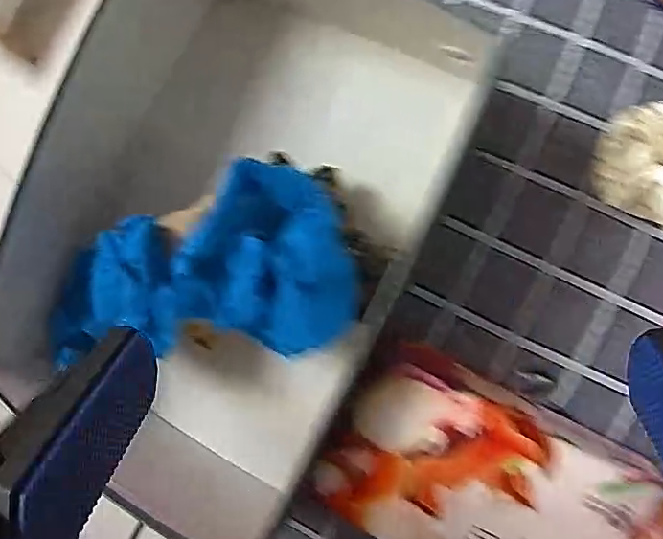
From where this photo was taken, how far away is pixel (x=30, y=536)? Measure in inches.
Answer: 2.9 inches
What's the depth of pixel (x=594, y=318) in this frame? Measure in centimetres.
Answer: 29.7 centimetres
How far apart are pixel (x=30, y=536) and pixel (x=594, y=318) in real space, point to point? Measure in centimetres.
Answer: 29.0 centimetres
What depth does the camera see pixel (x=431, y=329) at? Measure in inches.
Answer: 12.8 inches
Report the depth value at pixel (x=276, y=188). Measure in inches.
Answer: 10.8 inches
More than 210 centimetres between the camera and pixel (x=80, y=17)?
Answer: no
